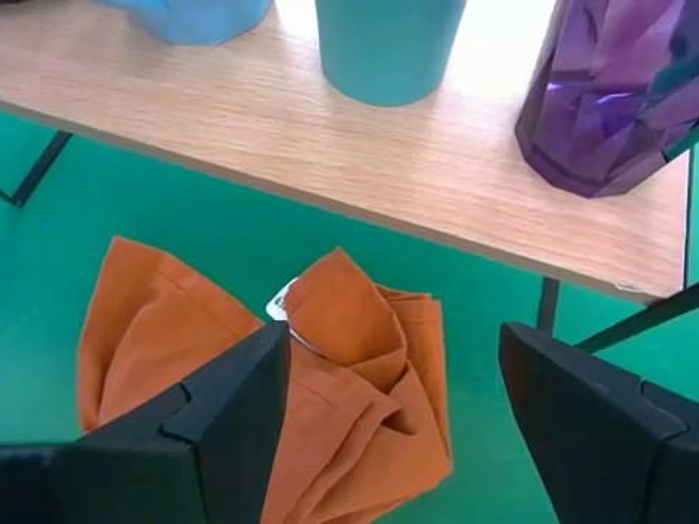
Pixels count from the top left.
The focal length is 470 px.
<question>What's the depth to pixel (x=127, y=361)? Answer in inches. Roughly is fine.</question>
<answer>12 inches</answer>
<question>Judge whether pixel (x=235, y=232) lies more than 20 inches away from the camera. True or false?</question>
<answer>False</answer>
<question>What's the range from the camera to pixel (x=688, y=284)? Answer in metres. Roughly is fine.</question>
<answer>0.18 metres</answer>
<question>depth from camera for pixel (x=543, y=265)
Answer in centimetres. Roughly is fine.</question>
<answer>19 centimetres</answer>
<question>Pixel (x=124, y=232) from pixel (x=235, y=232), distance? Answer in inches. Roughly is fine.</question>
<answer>3 inches</answer>
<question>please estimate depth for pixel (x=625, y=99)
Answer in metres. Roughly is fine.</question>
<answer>0.16 metres</answer>
